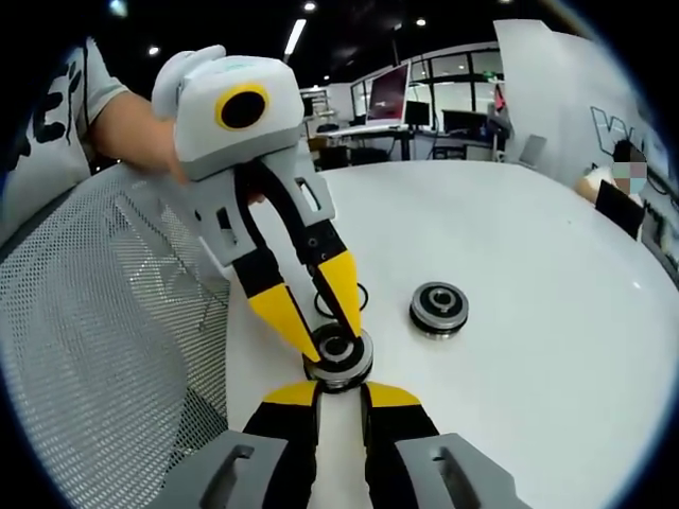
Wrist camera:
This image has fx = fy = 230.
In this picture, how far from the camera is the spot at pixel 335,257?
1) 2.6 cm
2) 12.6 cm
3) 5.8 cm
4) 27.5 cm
2) 12.6 cm
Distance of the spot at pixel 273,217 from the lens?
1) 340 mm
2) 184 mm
1) 340 mm
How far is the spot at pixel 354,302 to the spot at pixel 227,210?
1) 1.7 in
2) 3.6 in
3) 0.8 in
2) 3.6 in
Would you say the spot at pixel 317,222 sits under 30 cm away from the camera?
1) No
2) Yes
2) Yes
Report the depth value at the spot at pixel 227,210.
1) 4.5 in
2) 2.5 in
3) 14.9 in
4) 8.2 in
1) 4.5 in
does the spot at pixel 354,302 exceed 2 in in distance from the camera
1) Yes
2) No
1) Yes
